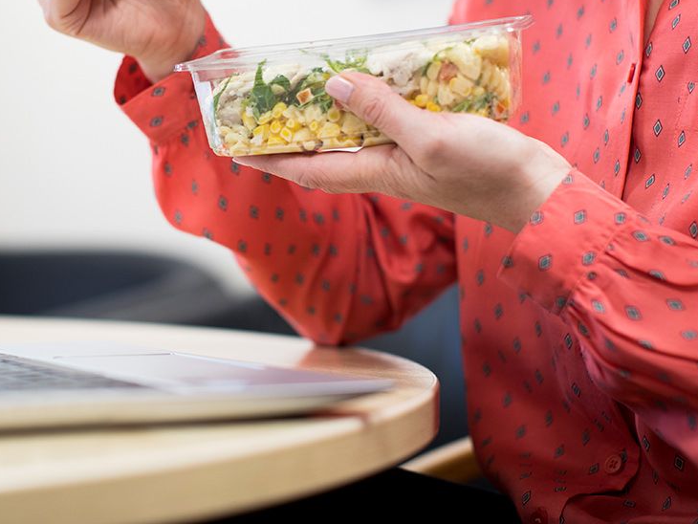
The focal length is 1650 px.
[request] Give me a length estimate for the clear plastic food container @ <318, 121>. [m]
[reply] 0.156 m
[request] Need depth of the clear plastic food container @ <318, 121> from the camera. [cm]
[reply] 80.4 cm
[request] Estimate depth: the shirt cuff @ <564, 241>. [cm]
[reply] 75.9 cm
